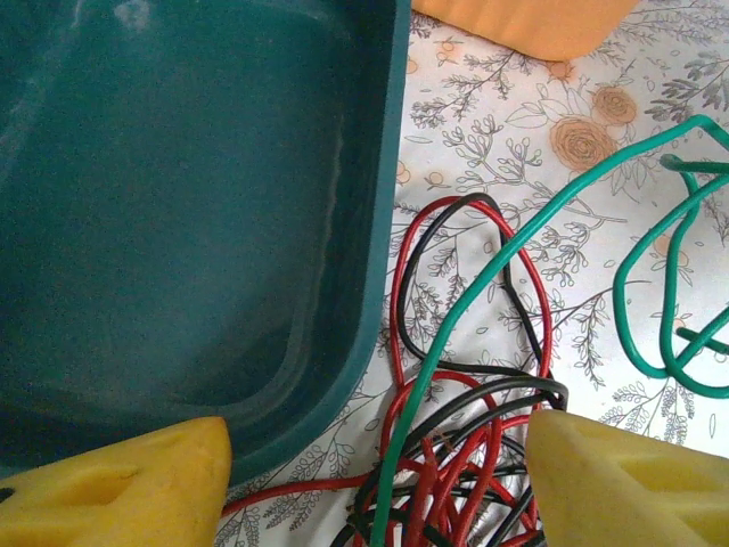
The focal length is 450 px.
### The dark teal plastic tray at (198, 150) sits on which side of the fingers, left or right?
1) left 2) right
1

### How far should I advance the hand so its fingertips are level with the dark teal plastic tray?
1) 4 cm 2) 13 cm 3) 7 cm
2

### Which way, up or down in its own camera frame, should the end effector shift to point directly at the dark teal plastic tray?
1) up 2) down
1

